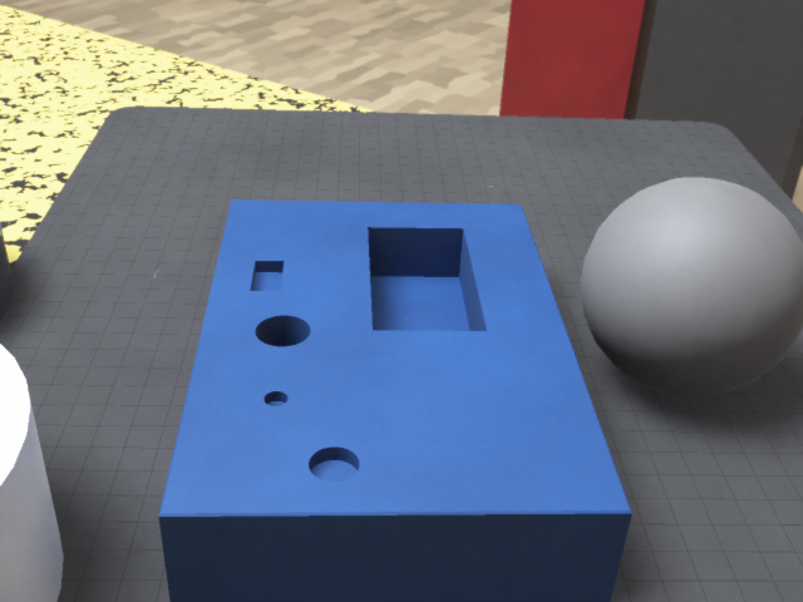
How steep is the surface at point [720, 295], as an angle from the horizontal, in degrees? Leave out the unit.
63
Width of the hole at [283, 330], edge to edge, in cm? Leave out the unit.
1.6
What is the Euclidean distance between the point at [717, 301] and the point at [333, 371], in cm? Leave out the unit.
10.7
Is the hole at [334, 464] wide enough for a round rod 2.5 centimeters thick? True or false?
false
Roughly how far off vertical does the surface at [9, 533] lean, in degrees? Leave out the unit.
0
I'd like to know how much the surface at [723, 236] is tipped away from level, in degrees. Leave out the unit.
37
